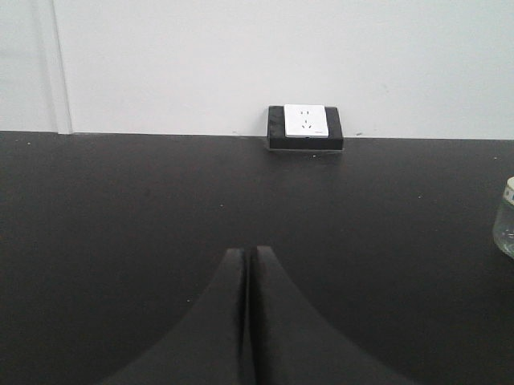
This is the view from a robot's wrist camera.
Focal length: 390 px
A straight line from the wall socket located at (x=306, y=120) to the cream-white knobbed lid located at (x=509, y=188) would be 16.9 inches long.
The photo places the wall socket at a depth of 31.7 inches.
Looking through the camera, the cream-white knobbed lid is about 16.9 inches away.
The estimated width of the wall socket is 3.4 inches.
